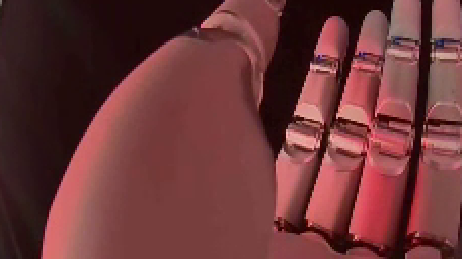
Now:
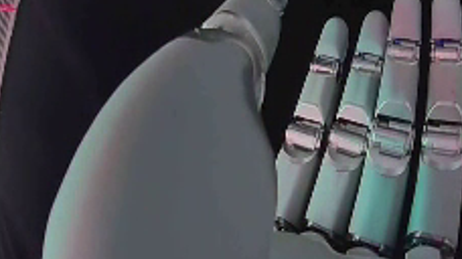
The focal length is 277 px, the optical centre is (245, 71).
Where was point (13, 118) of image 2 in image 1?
[5, 78]
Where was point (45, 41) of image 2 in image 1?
[38, 1]
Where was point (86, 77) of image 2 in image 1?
[80, 38]
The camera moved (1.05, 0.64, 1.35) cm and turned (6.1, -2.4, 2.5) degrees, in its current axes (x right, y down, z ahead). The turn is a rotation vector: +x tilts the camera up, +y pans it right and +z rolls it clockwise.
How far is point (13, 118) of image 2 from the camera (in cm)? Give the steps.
Same point in image 1: (5, 78)
Lens distortion: too large to triangulate
Depth by eye ~ 81.0 cm
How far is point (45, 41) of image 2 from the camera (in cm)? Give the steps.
Same point in image 1: (38, 1)
Lens distortion: too large to triangulate
Depth by eye ~ 79.5 cm
